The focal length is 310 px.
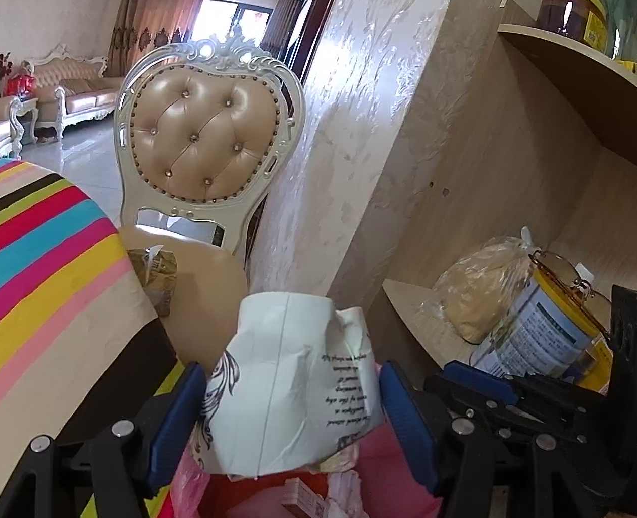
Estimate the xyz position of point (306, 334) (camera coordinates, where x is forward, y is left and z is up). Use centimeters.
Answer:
(9.9, 0.4, -2.4)

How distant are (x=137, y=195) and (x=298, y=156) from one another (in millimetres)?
500

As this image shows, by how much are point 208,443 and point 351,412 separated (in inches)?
2.00

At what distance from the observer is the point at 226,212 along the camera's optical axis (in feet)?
2.855

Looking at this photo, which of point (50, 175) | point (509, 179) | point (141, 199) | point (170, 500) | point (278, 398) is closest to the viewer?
point (278, 398)

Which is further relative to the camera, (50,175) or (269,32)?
(269,32)

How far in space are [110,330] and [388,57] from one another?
1.603ft

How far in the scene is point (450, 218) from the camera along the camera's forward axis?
36.5 cm

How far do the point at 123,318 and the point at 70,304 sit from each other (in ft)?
0.197

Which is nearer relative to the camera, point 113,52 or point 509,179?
point 509,179

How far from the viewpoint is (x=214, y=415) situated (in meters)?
0.089

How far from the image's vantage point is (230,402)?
0.294 ft

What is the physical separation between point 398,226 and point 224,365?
12.80 inches

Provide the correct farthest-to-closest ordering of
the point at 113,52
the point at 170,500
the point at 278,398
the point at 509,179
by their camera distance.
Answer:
the point at 113,52 → the point at 509,179 → the point at 170,500 → the point at 278,398

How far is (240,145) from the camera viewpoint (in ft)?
2.570

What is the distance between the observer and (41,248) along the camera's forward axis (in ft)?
0.836

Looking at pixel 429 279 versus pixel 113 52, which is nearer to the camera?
pixel 429 279

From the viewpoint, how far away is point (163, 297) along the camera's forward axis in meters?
0.552

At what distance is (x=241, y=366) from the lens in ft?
0.311

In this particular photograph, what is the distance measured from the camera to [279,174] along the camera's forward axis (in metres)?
0.834

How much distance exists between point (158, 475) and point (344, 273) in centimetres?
37.6

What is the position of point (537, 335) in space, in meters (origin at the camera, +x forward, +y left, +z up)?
(0.232, -0.209, -0.065)

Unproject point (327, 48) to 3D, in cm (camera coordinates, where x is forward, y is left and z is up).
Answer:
(85.6, -4.4, 70.0)
